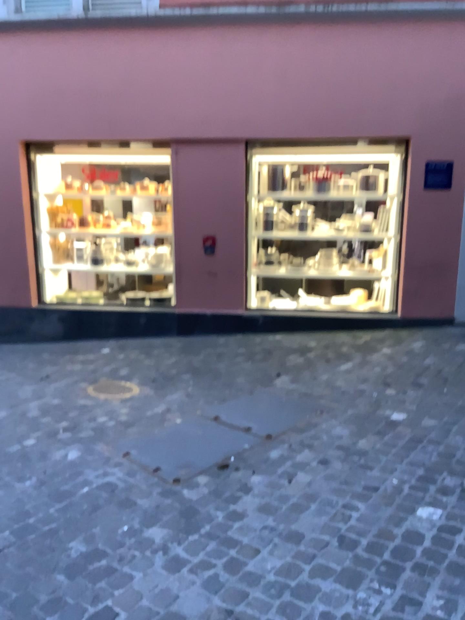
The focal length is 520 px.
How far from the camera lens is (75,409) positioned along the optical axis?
3.86 meters

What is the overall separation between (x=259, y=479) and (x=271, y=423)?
2.52ft

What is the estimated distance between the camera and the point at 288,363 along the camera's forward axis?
15.8 ft

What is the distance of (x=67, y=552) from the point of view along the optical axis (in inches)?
82.9

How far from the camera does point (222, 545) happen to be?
209cm

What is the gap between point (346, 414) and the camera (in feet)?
11.3

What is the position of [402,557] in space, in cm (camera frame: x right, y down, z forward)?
(63, 94, 193)

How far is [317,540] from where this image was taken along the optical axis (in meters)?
2.08

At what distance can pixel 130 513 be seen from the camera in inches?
93.3

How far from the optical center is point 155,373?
188 inches

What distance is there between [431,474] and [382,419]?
780mm

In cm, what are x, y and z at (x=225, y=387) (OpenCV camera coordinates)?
(-5, 68, 422)

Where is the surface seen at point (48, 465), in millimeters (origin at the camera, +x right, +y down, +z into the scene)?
(-1033, 913, 2932)

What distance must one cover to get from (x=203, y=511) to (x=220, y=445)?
74 cm

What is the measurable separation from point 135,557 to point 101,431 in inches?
56.9

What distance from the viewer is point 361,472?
2.63 m
